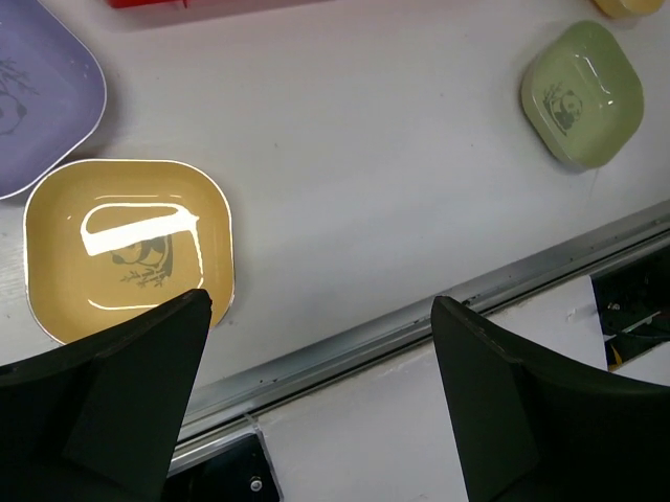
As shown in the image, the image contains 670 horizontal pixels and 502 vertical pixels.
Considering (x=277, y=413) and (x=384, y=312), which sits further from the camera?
(x=384, y=312)

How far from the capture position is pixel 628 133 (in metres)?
0.47

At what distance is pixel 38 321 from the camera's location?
29.0 centimetres

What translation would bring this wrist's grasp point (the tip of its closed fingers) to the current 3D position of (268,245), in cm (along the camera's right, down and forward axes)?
(-5.4, -2.5, 22.2)

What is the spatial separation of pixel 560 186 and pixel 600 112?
11.0 centimetres

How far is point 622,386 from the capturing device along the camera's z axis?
6.5 cm

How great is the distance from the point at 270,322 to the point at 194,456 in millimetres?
129

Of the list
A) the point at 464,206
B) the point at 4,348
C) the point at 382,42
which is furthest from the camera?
the point at 464,206

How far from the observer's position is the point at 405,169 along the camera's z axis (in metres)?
0.41

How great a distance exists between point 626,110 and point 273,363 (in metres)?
0.49

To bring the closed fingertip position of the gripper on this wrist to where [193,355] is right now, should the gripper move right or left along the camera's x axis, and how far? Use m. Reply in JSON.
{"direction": "left", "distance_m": 0.041}

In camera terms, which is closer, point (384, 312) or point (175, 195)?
point (175, 195)

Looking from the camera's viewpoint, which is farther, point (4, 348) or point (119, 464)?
point (4, 348)

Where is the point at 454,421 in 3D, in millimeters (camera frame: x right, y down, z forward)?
(35, 49, 120)

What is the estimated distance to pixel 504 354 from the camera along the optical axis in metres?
0.09

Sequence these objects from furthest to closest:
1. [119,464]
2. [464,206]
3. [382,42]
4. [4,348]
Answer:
[464,206], [382,42], [4,348], [119,464]

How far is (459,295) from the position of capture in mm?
435

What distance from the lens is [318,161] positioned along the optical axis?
15.15 inches

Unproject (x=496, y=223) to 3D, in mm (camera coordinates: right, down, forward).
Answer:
(177, -34, 448)

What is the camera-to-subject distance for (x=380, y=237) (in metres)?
0.41

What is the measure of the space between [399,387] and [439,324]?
0.961 ft

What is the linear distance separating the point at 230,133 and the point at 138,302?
16.4 cm

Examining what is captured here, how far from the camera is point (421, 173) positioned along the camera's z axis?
41.8 cm

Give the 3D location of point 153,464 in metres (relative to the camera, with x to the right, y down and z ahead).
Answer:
(-0.048, 0.055, 0.107)

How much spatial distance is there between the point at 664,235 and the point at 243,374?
556mm

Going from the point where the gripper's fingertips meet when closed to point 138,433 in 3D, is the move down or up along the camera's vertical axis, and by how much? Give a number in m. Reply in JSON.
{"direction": "down", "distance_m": 0.027}

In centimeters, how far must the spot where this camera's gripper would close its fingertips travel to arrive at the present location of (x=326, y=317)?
24.3
